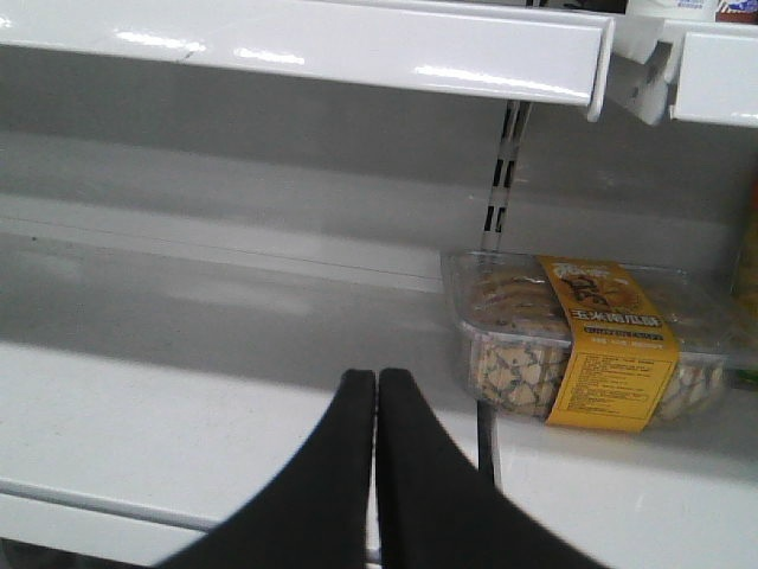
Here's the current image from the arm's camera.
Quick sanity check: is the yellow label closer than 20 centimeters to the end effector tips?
no
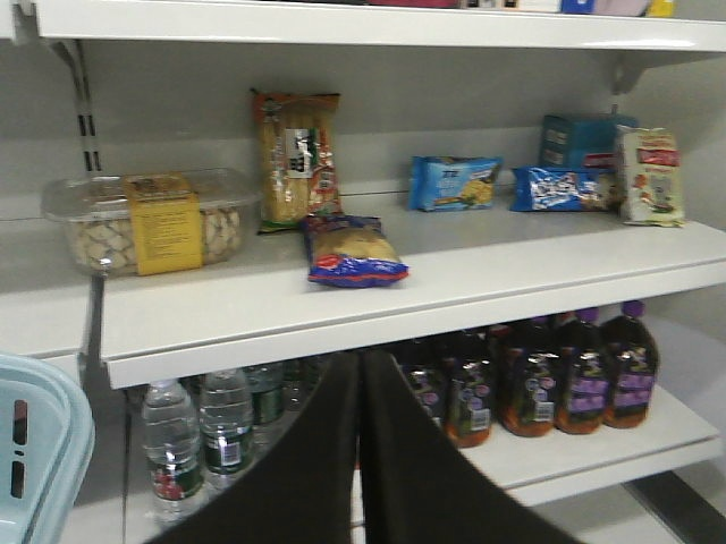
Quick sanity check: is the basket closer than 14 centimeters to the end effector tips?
no
